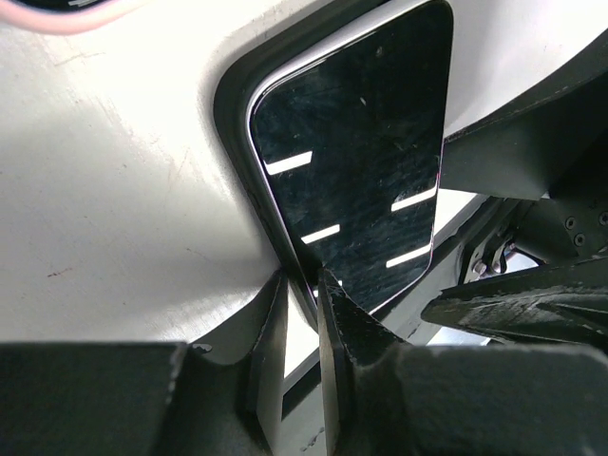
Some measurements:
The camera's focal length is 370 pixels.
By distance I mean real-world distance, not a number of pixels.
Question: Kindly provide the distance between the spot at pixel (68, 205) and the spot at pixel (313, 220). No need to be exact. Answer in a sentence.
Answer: Measured in 3D, the distance from the spot at pixel (68, 205) to the spot at pixel (313, 220) is 7 centimetres.

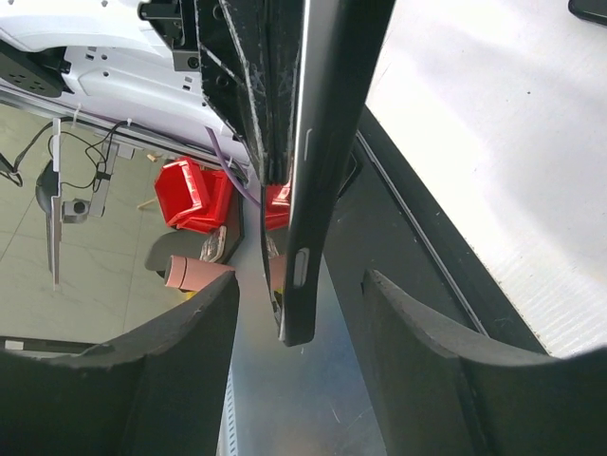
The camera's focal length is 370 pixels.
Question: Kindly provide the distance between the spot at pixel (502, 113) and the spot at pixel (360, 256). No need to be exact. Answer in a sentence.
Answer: Measured in 3D, the distance from the spot at pixel (502, 113) to the spot at pixel (360, 256) is 20 centimetres.

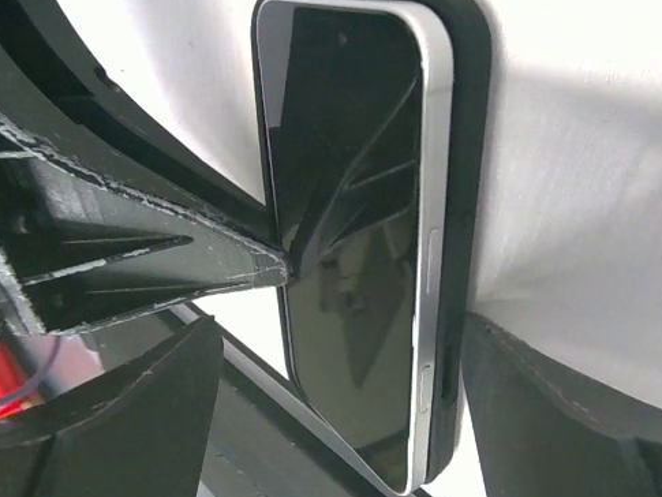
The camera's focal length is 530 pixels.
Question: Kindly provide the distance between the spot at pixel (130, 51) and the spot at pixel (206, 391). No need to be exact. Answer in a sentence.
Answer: Measured in 3D, the distance from the spot at pixel (130, 51) to the spot at pixel (206, 391) is 17 centimetres.

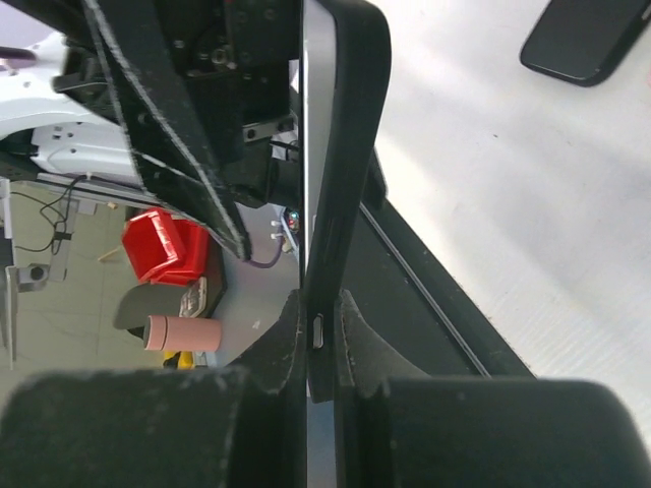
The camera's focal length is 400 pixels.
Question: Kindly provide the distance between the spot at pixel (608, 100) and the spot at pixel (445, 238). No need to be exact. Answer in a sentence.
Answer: Measured in 3D, the distance from the spot at pixel (608, 100) to the spot at pixel (445, 238) is 15 centimetres.

